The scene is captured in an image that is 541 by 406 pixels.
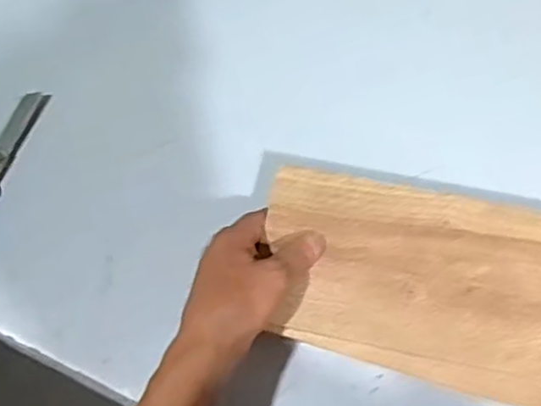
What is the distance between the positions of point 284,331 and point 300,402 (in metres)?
0.07

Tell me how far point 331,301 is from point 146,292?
0.22 metres

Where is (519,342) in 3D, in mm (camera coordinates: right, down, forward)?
(189, 106, 481)

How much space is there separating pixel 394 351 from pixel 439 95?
373 mm

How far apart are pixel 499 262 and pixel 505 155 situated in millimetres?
297

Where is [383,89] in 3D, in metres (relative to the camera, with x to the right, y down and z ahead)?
(0.136, -0.137, 0.768)

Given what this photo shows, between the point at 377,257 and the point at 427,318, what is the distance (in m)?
0.06

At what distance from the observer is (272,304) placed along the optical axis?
1.529ft

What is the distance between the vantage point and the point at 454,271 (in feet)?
1.64

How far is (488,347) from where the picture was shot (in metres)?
0.48

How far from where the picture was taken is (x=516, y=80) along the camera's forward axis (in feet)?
2.41

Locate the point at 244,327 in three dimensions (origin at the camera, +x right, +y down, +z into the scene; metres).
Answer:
(-0.016, 0.083, 0.453)

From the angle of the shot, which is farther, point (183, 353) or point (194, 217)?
point (194, 217)

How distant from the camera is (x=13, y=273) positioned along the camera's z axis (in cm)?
63.3

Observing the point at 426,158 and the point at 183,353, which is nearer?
the point at 183,353

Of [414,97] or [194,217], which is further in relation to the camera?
[414,97]

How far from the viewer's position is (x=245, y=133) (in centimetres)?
74.0

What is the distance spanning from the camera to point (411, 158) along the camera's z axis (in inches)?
30.45

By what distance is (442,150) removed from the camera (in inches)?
30.28

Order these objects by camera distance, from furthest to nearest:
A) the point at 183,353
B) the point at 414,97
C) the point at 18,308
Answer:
the point at 414,97 → the point at 18,308 → the point at 183,353

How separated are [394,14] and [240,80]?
199 mm

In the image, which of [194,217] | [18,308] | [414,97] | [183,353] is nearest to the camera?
[183,353]

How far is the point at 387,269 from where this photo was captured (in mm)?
513
